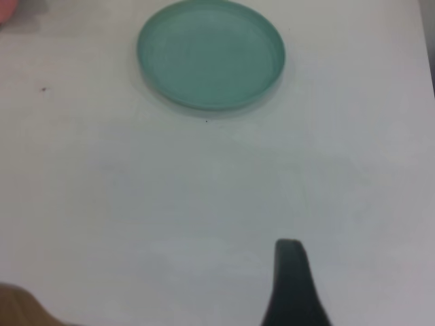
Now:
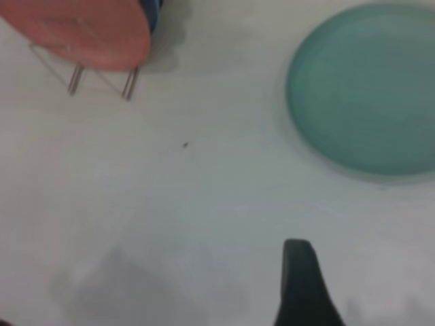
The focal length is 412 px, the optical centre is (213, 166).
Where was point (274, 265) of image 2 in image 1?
[131, 175]
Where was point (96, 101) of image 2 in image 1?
out of view
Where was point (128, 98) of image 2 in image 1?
out of view
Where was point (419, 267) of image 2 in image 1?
[237, 170]
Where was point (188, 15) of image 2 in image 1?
out of view
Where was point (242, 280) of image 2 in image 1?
[103, 187]
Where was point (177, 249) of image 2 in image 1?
[42, 167]
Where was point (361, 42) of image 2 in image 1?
[199, 29]
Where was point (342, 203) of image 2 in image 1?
[185, 131]
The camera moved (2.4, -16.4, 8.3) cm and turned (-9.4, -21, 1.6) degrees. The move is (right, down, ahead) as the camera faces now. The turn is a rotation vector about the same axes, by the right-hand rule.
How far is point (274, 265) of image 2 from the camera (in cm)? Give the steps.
Same point in image 1: (131, 175)
Lens distortion: small
Corrected for the turn = (131, 175) rotated by (9.4, 21, -1.6) degrees = (283, 107)
Disparity in y = 107 - 265 = -158 px
Pixels from centre = 107 - 166 = -59 px
Depth = (focal length · move down - pixels from centre · move ahead) / disparity = (412 · (-16.4) - (-59) · 8.3) / (-158) = (-6756.8 - (-489.7)) / (-158) = -6267.1 / (-158) = 39.7 cm
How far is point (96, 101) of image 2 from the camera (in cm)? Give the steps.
Same point in image 1: out of view, so can't triangulate
Depth by eye ≈ 53.5 cm
